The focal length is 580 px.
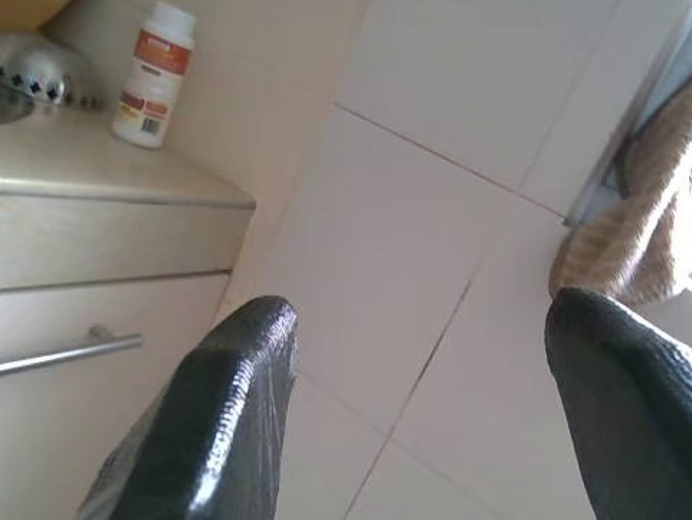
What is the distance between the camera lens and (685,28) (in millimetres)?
421

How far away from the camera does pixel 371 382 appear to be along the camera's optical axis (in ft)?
1.79

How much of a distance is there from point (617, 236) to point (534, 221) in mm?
77

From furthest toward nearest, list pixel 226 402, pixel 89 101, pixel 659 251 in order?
1. pixel 89 101
2. pixel 659 251
3. pixel 226 402

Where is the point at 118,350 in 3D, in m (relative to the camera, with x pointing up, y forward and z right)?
(-0.077, 0.501, -0.192)

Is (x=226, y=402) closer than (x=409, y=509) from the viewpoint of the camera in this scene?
Yes

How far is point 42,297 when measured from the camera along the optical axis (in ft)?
1.43

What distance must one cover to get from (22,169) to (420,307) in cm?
32.4

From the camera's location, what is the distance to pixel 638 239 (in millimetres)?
388

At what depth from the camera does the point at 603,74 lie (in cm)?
44.0

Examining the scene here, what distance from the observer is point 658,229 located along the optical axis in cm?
39.8

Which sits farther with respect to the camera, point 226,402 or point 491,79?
point 491,79

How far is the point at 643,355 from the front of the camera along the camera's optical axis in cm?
7.0

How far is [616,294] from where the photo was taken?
1.295 ft

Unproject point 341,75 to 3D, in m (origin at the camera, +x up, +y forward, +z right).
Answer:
(0.174, 0.557, -0.003)

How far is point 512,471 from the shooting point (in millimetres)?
480

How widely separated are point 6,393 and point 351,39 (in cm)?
41.7

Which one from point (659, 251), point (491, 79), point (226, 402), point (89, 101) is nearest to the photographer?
point (226, 402)

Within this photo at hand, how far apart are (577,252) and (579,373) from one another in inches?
14.44

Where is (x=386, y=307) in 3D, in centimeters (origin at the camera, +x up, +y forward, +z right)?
(-4.4, 53.7, 3.8)

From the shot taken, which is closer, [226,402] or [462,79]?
[226,402]

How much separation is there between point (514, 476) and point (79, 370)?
378 mm

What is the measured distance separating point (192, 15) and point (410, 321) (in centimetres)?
40.6
